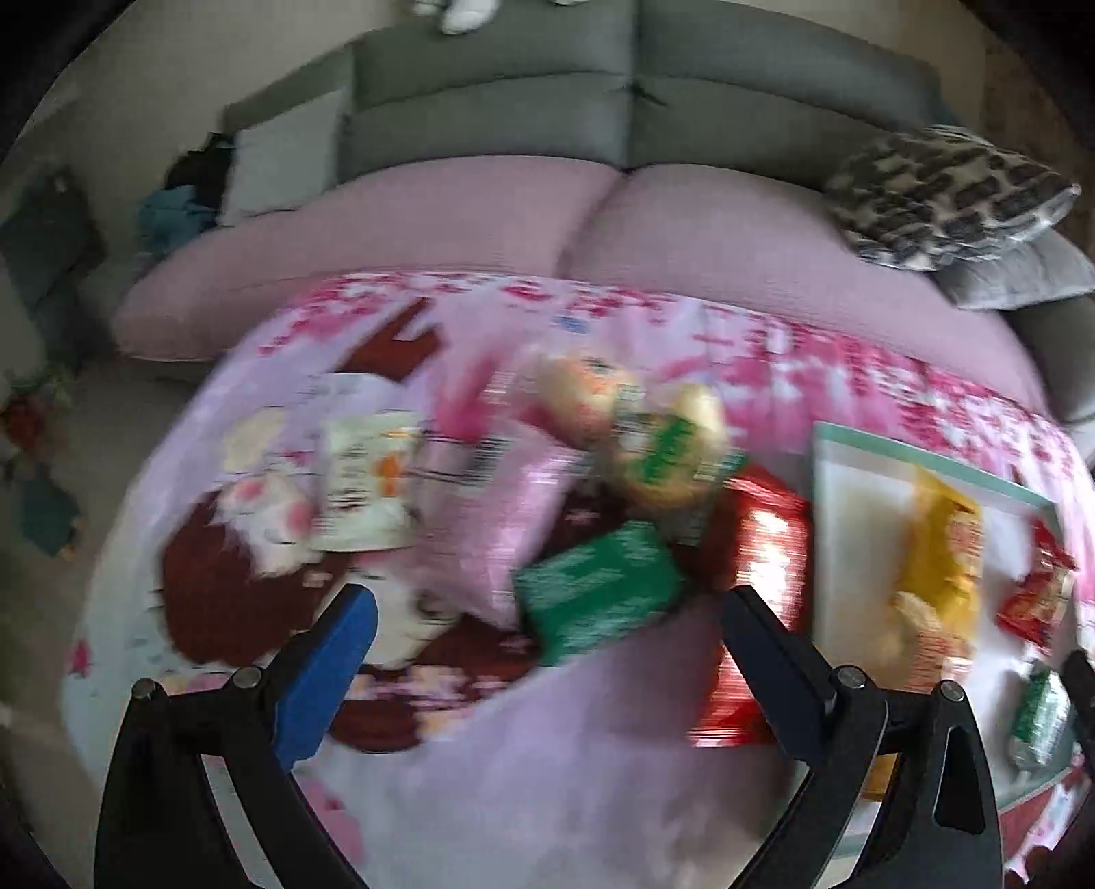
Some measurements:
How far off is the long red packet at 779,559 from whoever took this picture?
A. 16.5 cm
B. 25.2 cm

A.

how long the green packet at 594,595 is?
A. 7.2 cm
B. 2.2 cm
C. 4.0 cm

A.

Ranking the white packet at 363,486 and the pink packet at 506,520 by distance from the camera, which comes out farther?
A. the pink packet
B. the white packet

B.

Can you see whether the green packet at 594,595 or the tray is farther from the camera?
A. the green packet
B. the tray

B.

